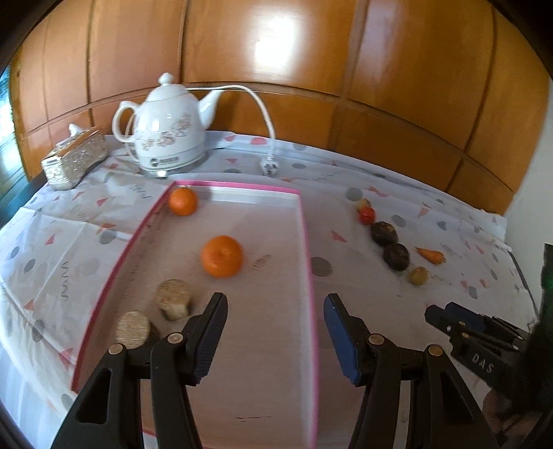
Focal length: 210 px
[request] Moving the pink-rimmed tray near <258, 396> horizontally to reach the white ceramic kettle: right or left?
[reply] left
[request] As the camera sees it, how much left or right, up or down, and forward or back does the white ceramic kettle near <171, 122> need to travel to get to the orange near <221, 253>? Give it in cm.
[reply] 12.4 to the right, 21.2 down, 9.3 back
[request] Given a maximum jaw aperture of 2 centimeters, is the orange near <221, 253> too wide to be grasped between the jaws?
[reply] Yep.
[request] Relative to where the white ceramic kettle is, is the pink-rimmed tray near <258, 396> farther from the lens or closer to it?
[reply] closer
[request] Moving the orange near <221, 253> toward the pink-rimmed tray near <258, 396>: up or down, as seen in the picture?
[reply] down
